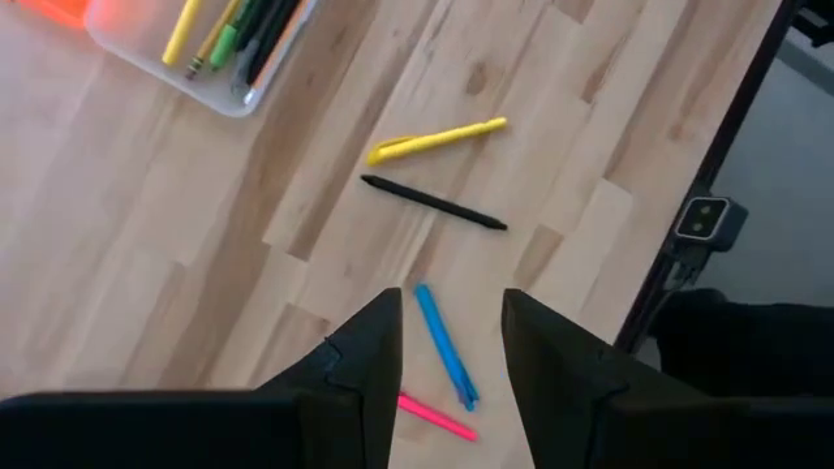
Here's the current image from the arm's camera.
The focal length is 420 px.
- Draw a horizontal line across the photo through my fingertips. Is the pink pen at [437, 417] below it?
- Yes
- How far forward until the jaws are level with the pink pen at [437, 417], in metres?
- 0.226 metres
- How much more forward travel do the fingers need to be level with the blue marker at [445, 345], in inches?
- 9.6 inches
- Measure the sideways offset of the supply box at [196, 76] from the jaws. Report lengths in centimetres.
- Left 19.9 centimetres
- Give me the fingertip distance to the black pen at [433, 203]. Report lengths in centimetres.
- 28.9 centimetres
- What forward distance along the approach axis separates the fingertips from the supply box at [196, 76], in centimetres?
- 28.0 centimetres
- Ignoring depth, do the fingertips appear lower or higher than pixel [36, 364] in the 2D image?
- Higher
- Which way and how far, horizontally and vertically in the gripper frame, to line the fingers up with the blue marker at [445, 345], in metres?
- Right 0.013 metres and down 0.176 metres
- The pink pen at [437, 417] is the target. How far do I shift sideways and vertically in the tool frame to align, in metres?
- Right 0.006 metres and down 0.246 metres
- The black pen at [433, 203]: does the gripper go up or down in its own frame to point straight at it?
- Down
